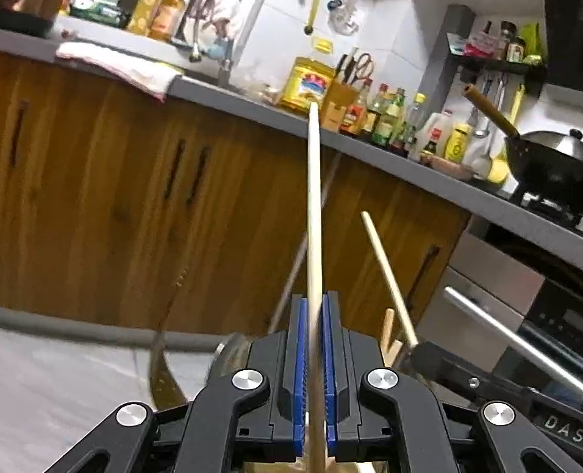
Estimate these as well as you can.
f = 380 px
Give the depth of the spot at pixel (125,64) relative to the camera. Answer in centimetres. 69.0
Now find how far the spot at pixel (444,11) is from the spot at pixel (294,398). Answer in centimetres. 172.1
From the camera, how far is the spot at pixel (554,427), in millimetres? 112
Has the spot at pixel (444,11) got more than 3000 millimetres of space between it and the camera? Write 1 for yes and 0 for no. 0
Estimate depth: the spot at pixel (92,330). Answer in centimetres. 96.0
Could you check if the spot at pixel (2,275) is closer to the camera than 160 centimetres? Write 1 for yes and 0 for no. 1
